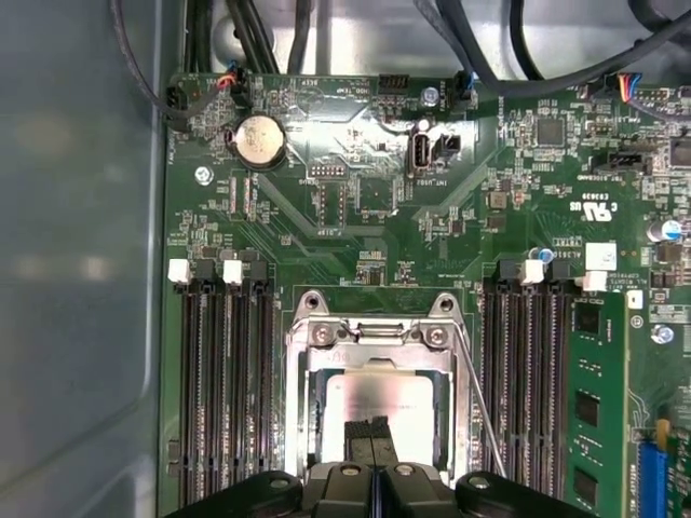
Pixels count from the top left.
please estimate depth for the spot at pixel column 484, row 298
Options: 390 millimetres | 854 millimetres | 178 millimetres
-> 178 millimetres
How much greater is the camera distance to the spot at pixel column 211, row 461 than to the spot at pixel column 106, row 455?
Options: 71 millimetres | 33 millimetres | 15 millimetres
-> 33 millimetres
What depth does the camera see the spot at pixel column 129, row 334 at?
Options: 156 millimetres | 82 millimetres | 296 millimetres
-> 156 millimetres
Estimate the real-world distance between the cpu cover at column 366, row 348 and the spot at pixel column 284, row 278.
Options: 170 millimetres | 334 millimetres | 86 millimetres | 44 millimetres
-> 44 millimetres
